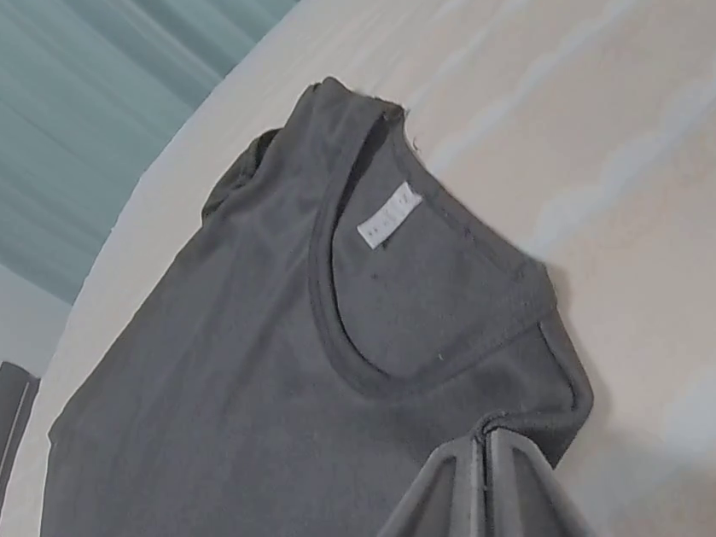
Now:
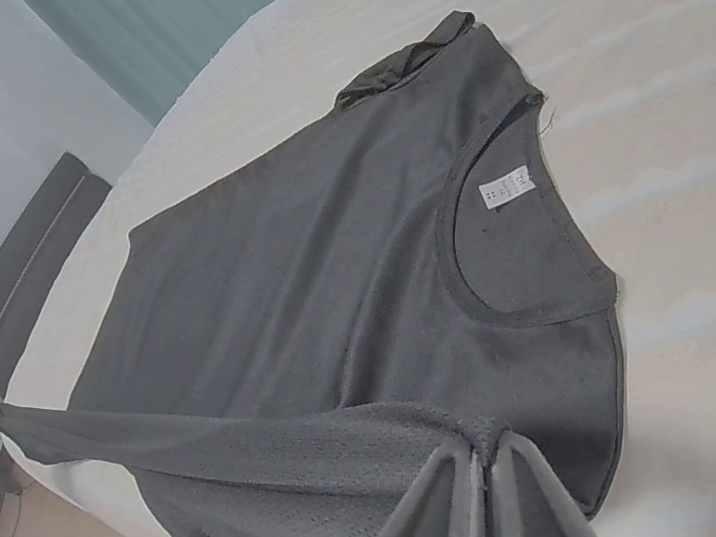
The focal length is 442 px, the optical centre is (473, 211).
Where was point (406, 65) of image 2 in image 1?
[255, 170]
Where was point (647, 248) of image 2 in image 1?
[593, 314]
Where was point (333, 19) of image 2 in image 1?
[203, 149]
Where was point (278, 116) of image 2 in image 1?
[156, 272]
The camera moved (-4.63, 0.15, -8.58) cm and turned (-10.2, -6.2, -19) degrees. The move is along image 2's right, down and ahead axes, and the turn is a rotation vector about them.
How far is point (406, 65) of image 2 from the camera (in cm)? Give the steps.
Same point in image 1: (255, 170)
Lens distortion: too large to triangulate
Estimated depth ≈ 43.1 cm
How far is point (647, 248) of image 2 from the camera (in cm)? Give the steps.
Same point in image 1: (593, 314)
Lens distortion: too large to triangulate
Estimated depth ≈ 21.0 cm
